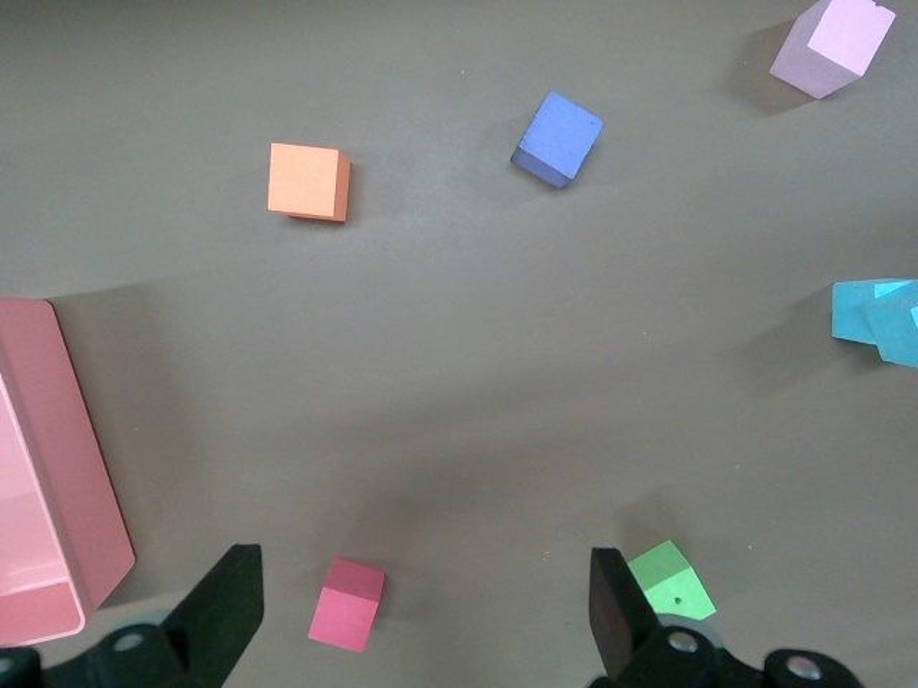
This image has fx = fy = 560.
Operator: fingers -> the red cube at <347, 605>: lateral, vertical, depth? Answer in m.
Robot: Left: 0.106 meters, then down: 0.228 meters, then forward: 0.371 meters
